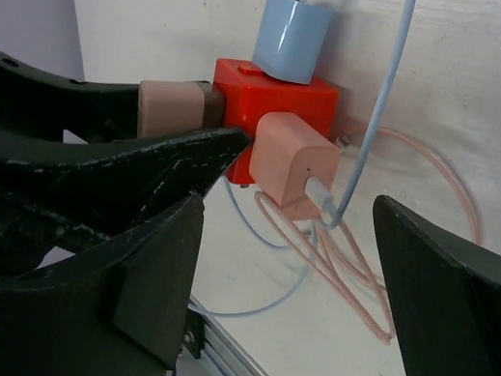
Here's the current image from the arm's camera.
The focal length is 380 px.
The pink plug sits 17.2 cm from the camera.
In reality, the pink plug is 4.6 cm wide.
